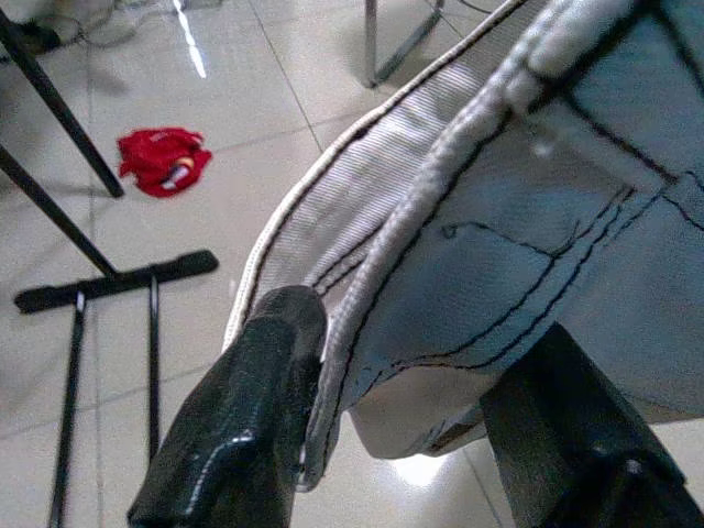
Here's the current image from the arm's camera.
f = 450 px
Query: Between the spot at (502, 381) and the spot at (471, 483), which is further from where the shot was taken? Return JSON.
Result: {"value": "spot at (471, 483)"}
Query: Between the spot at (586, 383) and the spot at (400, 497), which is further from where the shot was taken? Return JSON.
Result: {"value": "spot at (400, 497)"}
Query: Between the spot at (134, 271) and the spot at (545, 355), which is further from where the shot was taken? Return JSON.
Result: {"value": "spot at (134, 271)"}
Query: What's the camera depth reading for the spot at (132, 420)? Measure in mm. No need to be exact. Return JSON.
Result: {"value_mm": 749}
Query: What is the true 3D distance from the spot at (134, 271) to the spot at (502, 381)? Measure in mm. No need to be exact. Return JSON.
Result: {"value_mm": 919}
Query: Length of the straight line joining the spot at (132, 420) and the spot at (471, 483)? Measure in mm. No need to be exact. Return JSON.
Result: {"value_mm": 572}
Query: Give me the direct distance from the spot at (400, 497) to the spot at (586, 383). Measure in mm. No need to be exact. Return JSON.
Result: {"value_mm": 720}
